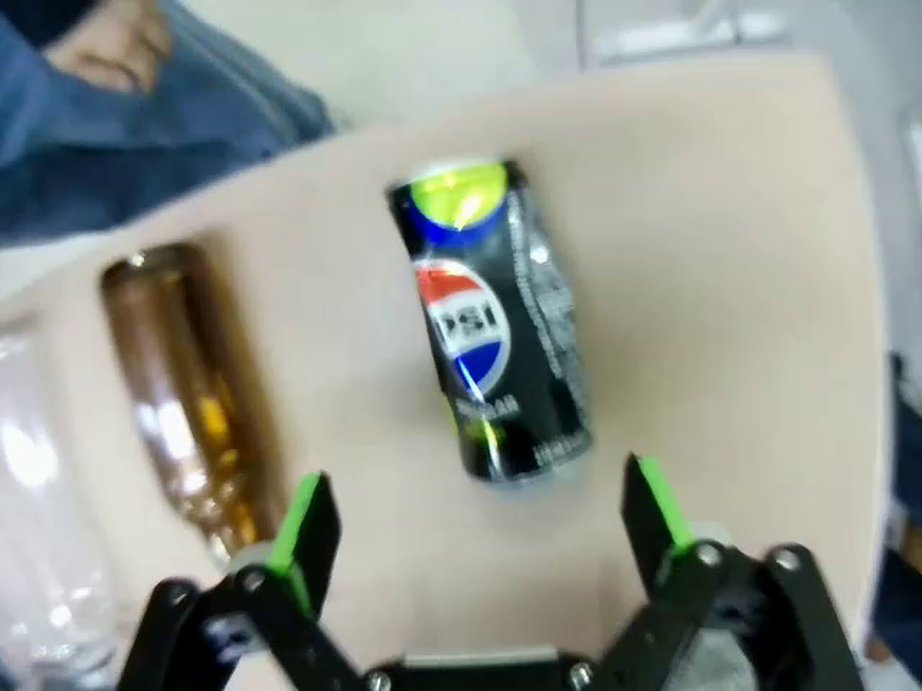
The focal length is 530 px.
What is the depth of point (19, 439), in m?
0.27
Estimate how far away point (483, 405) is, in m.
0.18
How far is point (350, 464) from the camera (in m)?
0.24
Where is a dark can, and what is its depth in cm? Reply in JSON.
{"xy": [494, 291], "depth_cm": 17.4}
